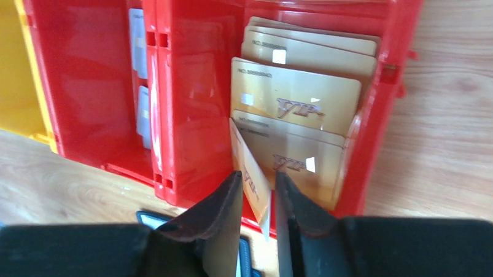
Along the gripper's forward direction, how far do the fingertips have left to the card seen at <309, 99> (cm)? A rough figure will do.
5 centimetres
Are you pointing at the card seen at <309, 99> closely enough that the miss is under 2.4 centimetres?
no
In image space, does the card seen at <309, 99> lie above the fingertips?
yes
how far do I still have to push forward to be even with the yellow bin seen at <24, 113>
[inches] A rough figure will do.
5 inches
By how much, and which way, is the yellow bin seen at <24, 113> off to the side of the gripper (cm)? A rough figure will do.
left: 25 centimetres
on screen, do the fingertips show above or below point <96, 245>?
above
